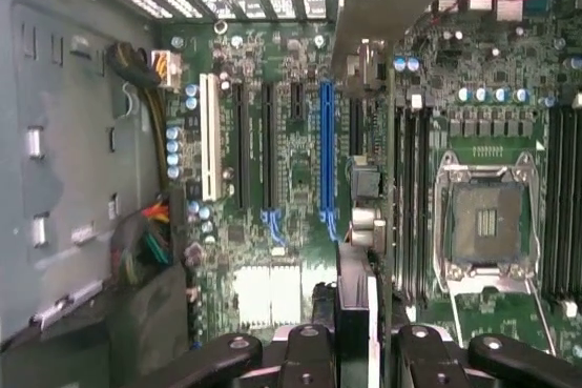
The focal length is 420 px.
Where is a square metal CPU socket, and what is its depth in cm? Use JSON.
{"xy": [486, 209], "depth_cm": 30.0}
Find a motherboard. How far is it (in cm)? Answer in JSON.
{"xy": [290, 160], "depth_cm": 29.7}
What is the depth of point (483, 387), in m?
0.094
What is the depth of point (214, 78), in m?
0.280
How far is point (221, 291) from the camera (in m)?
0.302
